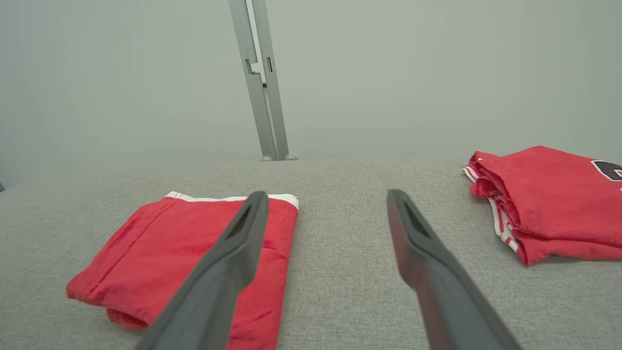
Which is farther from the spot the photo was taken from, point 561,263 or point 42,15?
point 42,15
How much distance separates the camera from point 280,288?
0.240 m
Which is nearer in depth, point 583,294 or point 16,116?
point 583,294
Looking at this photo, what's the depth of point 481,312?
0.062 m
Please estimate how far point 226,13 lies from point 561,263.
0.760 m
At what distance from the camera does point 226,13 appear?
0.693 m
